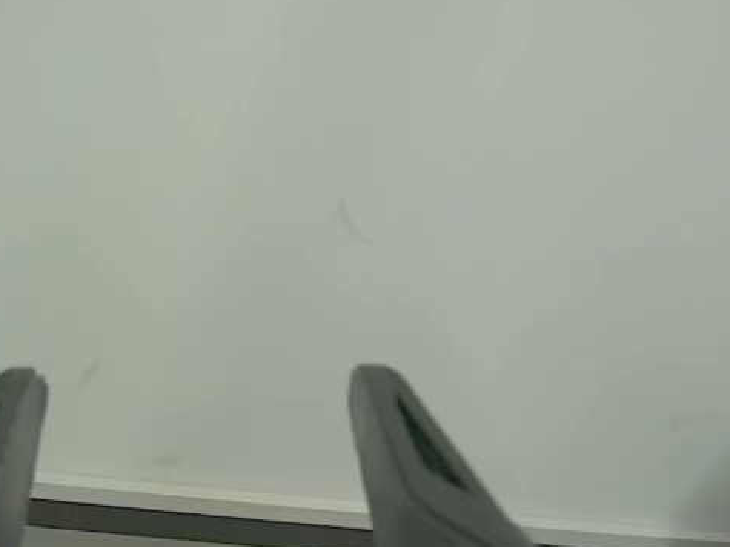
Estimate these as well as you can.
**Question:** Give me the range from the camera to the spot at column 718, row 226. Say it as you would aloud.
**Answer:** Sixty-nine centimetres

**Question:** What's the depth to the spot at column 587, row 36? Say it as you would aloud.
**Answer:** Sixty centimetres

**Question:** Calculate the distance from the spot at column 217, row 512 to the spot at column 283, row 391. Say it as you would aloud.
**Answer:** Fifteen centimetres

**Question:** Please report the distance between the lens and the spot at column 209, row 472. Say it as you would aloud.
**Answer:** Seventy-two centimetres

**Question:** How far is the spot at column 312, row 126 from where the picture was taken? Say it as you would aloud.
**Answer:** Fifty-nine centimetres

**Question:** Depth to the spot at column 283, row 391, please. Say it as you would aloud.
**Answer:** Sixty-nine centimetres

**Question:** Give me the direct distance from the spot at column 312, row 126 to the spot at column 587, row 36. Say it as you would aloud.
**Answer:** Twenty centimetres

